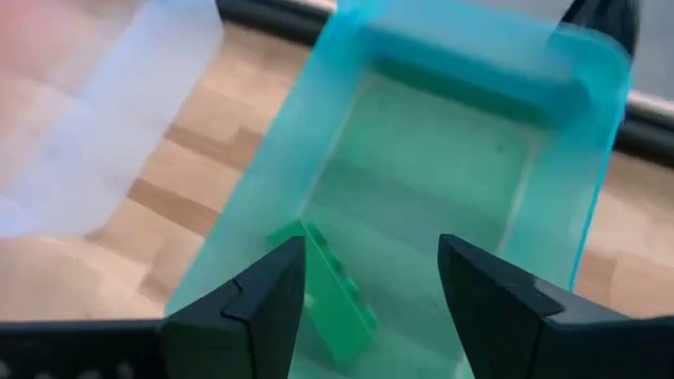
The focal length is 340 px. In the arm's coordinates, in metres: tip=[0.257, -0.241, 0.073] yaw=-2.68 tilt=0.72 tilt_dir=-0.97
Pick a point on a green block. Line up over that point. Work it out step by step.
Green block: pixel (344, 320)
Going straight down, the gripper lands at: (380, 276)
Offset right in the picture ≈ -0.016 m
Offset up in the picture ≈ -0.022 m
Picture right, in the arm's axes = (cos(yaw), sin(yaw)) = (cos(-2.68), sin(-2.68)) = (-0.895, -0.445)
Picture up, in the arm's axes = (-sin(yaw), cos(yaw)) = (0.445, -0.895)
Move = offset right × picture right + offset up × picture up = -0.016 × (-0.895, -0.445) + (-0.022) × (0.445, -0.895) = (0.005, 0.027) m
Goal = tip + move = (0.257, -0.241) + (0.005, 0.027) = (0.262, -0.214) m
Distance to move = √(0.005² + 0.027²) = 0.027 m
Lined up to begin with (within 0.02 m)? 0.027 ≥ 0.02, so no
